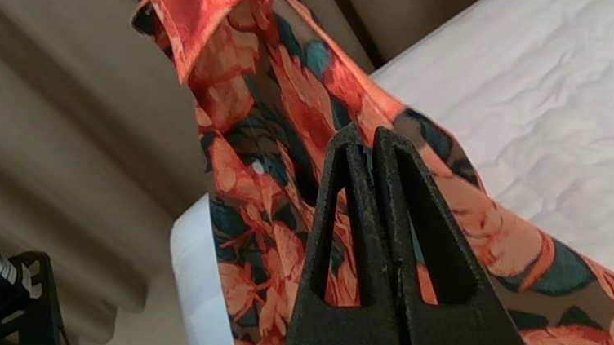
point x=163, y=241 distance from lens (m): 1.73
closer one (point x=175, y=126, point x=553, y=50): point x=553, y=50
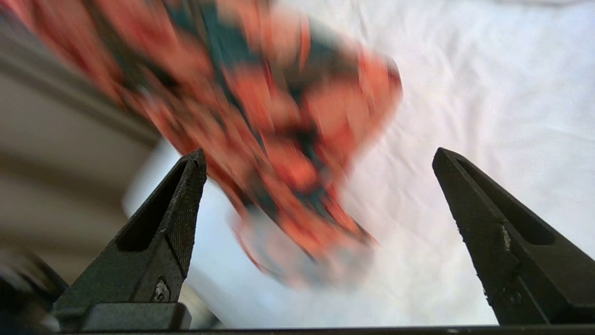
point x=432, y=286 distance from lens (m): 0.58
